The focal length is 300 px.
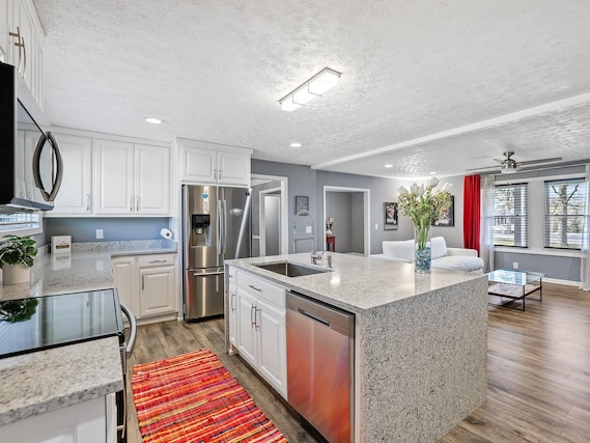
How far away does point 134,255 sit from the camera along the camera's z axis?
3.68m

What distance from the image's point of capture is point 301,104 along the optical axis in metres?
2.54

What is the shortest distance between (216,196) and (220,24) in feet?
8.44

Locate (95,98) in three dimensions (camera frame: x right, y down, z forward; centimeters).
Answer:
(-170, -106, 263)

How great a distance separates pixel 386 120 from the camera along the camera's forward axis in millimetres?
3135

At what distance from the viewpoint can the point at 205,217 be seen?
3.96m

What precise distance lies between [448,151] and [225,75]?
3.64 metres

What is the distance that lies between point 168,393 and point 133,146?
3.02 m

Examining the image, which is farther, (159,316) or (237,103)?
(159,316)

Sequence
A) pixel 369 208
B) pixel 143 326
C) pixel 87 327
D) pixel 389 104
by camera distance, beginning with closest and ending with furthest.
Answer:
1. pixel 87 327
2. pixel 389 104
3. pixel 143 326
4. pixel 369 208

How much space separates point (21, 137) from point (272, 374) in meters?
1.91

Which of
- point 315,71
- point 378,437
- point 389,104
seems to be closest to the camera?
point 378,437

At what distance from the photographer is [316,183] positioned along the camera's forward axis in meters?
5.94

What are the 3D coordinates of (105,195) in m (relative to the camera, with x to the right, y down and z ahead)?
(-2.33, -0.32, 3.77)

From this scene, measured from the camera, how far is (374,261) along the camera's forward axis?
107 inches

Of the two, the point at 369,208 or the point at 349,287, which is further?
the point at 369,208

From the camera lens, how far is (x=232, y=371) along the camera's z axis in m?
2.53

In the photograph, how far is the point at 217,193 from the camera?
4.02m

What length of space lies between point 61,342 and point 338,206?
7753 millimetres

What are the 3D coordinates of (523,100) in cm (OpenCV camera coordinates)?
(201, -107, 251)

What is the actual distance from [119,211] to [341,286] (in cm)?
328

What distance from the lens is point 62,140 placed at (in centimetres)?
352

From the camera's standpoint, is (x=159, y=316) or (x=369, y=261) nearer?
(x=369, y=261)
